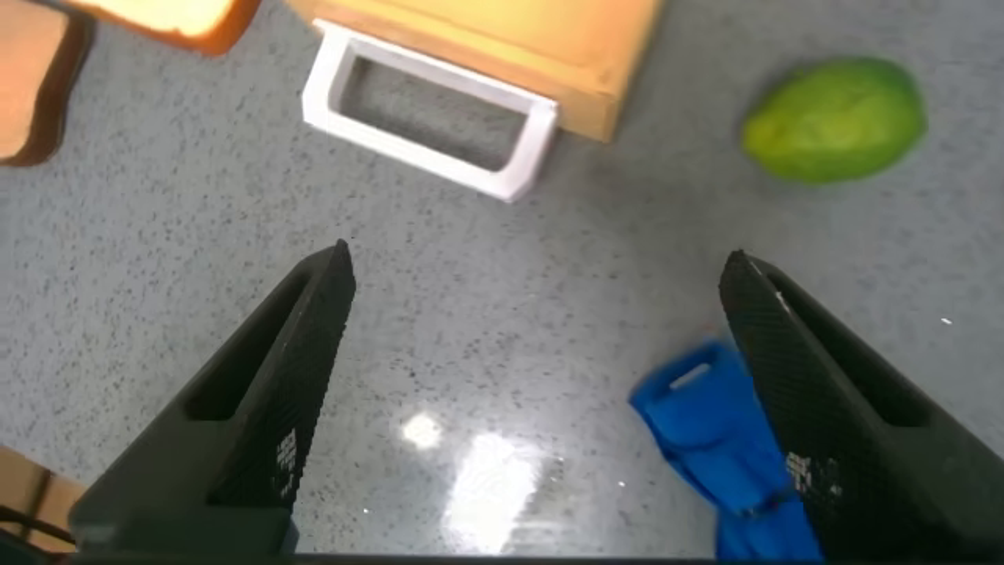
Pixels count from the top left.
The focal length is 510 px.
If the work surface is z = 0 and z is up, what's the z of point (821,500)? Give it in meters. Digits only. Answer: 0.230
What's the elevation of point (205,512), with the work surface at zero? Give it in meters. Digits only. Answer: 0.263
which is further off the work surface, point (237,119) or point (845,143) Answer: point (845,143)
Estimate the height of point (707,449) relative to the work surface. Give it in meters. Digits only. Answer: 0.049
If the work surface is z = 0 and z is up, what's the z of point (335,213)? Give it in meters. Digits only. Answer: 0.000
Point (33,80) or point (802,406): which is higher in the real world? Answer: point (802,406)
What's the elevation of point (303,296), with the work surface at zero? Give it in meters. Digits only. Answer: 0.227
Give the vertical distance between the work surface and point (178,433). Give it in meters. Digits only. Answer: 0.255
